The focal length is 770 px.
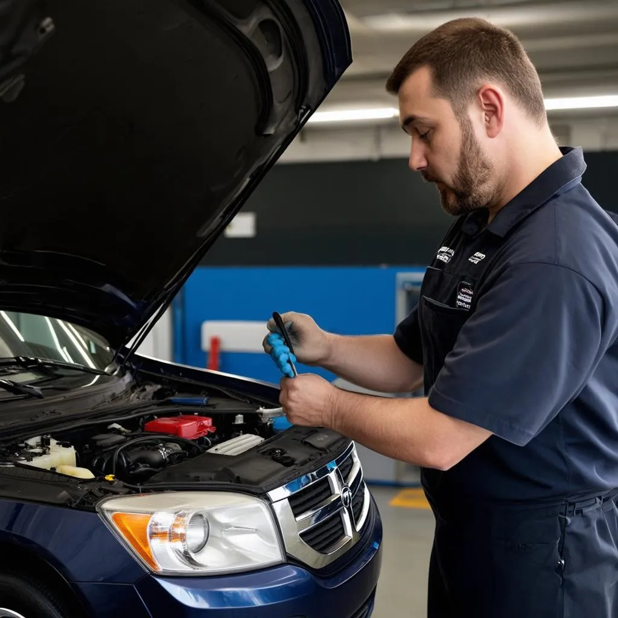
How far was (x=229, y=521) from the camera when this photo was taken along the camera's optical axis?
70.9 inches

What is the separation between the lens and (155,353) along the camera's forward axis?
6.80 meters

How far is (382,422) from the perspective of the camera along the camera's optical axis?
146 centimetres

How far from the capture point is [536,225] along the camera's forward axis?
4.69ft

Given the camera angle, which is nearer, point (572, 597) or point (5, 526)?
point (572, 597)

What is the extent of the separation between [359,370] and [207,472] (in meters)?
0.48

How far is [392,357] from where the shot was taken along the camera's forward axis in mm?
2070

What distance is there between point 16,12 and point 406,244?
647 cm

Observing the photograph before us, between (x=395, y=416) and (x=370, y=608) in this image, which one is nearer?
(x=395, y=416)

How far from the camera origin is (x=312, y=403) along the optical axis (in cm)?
159

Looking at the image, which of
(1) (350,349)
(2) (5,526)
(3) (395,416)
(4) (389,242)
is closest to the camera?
(3) (395,416)

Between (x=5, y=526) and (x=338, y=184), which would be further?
(x=338, y=184)

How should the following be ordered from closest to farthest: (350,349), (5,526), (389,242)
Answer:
(5,526)
(350,349)
(389,242)

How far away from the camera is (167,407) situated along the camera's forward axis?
2.63 m

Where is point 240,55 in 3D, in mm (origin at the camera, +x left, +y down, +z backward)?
(190, -701, -2121)

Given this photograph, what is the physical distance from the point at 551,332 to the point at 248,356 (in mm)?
5164

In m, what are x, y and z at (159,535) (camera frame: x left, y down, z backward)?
(0.34, 0.51, -1.74)

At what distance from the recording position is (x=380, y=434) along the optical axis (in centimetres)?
146

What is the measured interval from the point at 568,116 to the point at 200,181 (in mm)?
9730

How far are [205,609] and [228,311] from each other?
15.4 ft

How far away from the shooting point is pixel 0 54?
175 centimetres

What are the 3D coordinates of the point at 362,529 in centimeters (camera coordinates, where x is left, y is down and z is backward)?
(-15, 63, -220)

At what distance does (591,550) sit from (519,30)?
6398 millimetres
